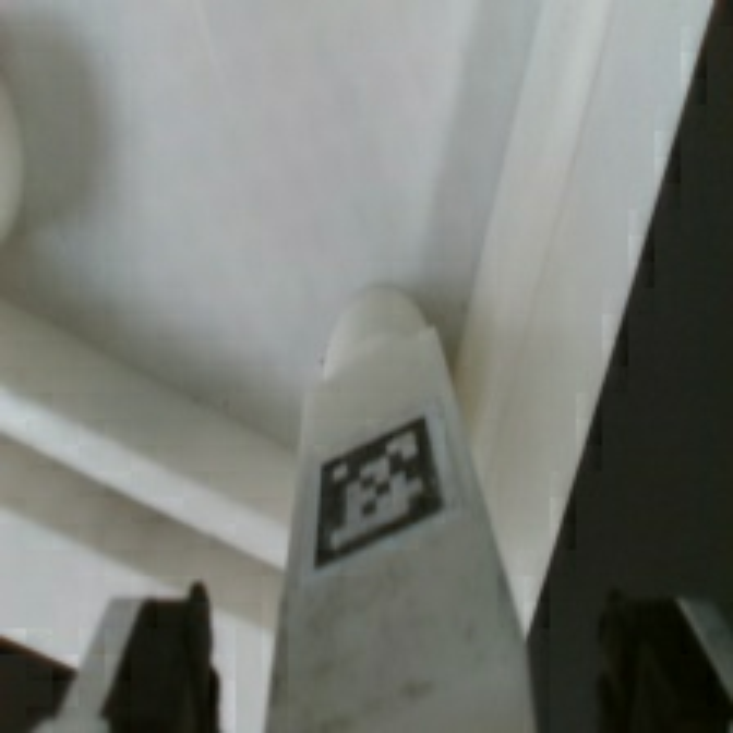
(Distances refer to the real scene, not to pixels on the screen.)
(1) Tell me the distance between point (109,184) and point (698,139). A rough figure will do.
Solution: 16 cm
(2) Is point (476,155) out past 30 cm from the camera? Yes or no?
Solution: no
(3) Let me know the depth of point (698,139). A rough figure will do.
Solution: 14 cm
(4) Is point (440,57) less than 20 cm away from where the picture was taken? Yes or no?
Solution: yes
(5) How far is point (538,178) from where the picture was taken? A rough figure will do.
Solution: 11 cm
